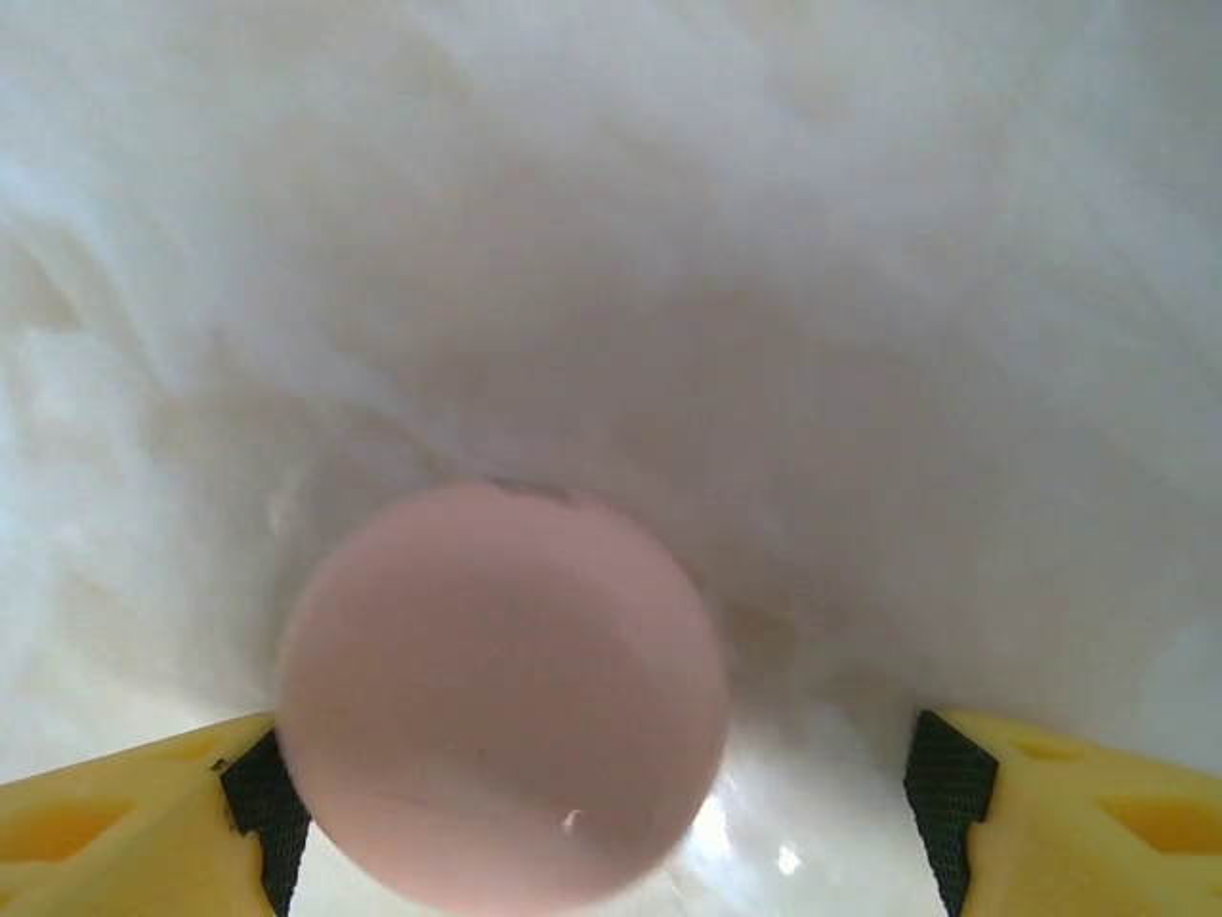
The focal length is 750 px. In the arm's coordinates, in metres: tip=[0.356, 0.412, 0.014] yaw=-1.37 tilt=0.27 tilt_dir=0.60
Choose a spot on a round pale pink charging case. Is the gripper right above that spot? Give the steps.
Round pale pink charging case: pixel (501, 688)
Spot straight below the gripper: (616, 750)
Offset right in the image ~ -0.011 m
Offset up in the image ~ 0.015 m
Image right, in the arm's axes = (cos(yaw), sin(yaw)) = (cos(-1.37), sin(-1.37)) = (0.199, -0.980)
Image up, in the arm's axes = (-sin(yaw), cos(yaw)) = (0.980, 0.199)
Move = offset right * image right + offset up * image up = -0.011 * (0.199, -0.980) + 0.015 * (0.980, 0.199) = (0.013, 0.014) m
Target = tip + move = (0.356, 0.412) + (0.013, 0.014) = (0.369, 0.426) m
Length of the move = sqrt(0.013**2 + 0.014**2) = 0.019 m
Lined up (within 0.02 m)? 0.019 < 0.02, so yes
